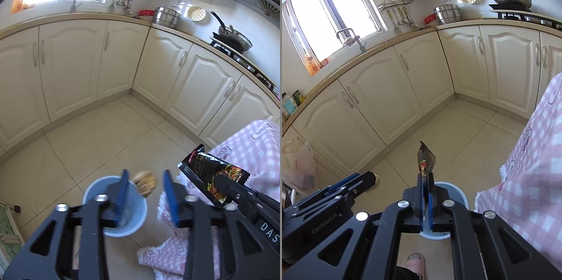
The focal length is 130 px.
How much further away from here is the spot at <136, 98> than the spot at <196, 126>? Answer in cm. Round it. 27
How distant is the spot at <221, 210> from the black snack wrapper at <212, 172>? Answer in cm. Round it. 8
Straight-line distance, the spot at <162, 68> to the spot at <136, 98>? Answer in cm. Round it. 44
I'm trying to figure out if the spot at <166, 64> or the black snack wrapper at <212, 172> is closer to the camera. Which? black snack wrapper at <212, 172>
